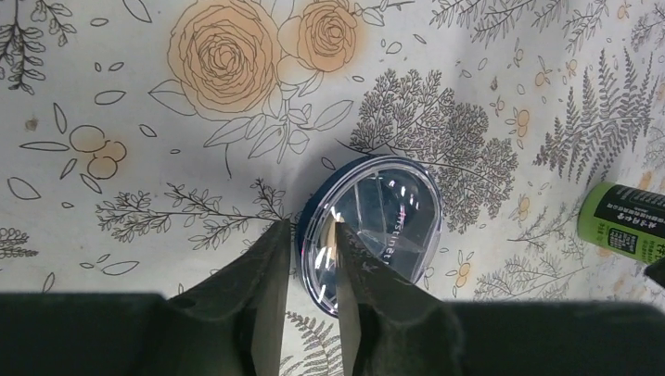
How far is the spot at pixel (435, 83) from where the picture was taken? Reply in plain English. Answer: 19 centimeters, roughly.
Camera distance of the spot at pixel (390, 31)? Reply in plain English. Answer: I'd say 17 centimeters.
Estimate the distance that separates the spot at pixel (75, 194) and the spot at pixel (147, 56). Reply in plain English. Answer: Around 5 centimeters.
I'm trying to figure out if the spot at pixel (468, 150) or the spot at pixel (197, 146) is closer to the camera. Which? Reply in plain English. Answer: Pretty sure it's the spot at pixel (197, 146).
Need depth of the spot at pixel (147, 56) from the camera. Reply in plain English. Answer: 12 centimeters or so.
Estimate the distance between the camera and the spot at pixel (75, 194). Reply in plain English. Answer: Its depth is about 12 centimeters.
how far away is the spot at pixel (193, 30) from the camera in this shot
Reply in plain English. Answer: It's roughly 12 centimeters from the lens.
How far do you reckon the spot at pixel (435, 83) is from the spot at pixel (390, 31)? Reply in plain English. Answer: About 4 centimeters apart.
